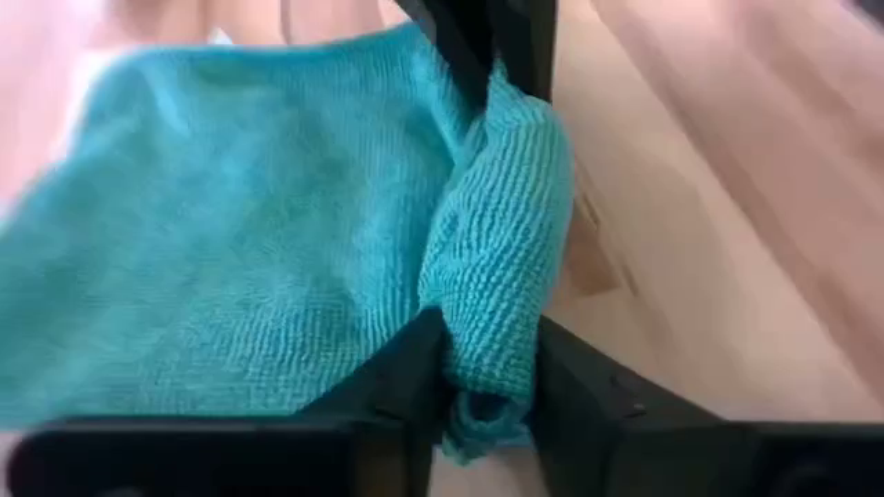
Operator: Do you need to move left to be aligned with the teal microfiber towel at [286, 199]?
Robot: yep
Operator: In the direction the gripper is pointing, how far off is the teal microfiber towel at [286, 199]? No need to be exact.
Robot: 4 centimeters in the pointing direction.
